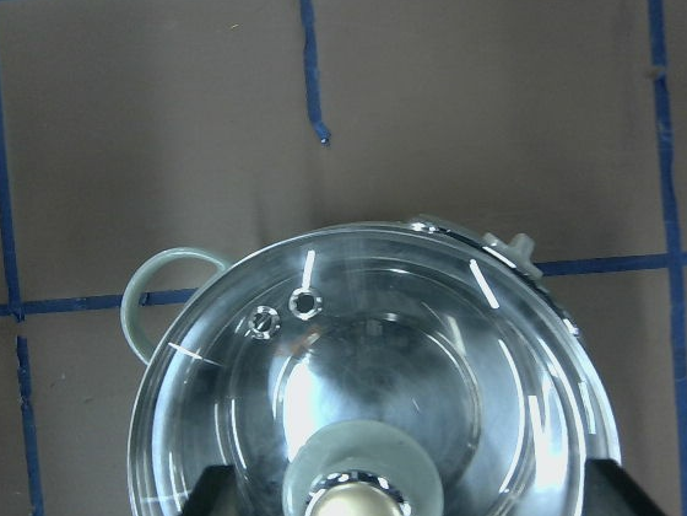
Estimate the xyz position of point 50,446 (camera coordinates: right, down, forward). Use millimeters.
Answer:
(-225, 145, 443)

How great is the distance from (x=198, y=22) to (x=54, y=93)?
0.399 feet

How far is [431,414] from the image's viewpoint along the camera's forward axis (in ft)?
1.196

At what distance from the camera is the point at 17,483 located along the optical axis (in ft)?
1.465

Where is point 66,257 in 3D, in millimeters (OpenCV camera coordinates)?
(-209, 0, 438)

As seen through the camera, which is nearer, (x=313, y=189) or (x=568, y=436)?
(x=568, y=436)

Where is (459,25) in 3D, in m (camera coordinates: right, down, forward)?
(0.082, -0.164, 0.402)

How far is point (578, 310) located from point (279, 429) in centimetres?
22.1

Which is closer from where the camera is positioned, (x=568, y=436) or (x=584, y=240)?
(x=568, y=436)

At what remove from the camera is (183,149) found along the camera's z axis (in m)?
0.426

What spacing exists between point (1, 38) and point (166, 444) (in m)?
0.341

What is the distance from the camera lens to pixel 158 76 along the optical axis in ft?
1.401

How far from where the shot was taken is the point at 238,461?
13.93 inches

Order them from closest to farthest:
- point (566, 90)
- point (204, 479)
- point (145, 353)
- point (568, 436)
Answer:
point (204, 479) < point (568, 436) < point (145, 353) < point (566, 90)

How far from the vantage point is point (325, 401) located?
36.9 centimetres

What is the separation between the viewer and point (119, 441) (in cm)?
43.7

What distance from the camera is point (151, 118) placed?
428 mm

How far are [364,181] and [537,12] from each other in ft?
0.548

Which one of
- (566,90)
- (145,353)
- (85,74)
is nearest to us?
(145,353)

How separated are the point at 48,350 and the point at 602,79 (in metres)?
0.452

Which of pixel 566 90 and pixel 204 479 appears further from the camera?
pixel 566 90

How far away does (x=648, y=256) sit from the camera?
1.278 feet

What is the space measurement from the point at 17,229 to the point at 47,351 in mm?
96
